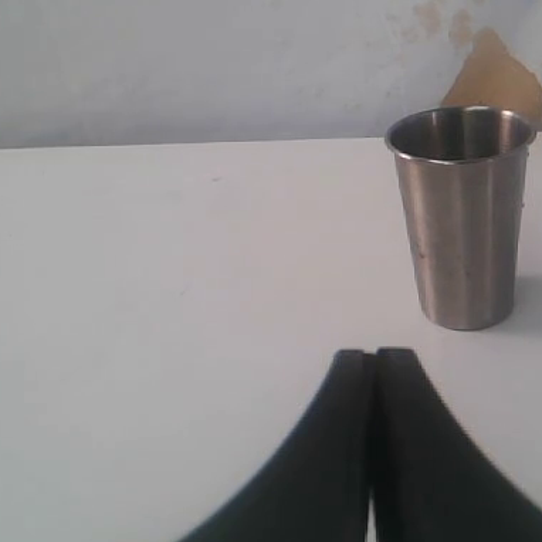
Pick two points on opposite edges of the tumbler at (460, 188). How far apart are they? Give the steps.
Actual span ≈ 14.3 cm
Edges: (460, 107), (460, 329)
Apparent span = 329 - 107 = 222 px
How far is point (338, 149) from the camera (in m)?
0.742
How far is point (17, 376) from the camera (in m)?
0.440
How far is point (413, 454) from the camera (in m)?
0.082
